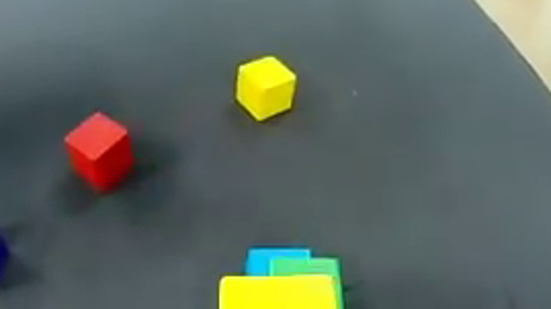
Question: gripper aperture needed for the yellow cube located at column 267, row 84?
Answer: 0.04 meters

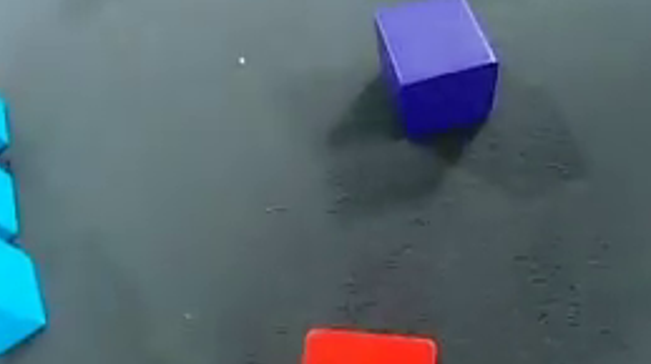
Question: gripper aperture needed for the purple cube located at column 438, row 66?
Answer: 0.03 meters

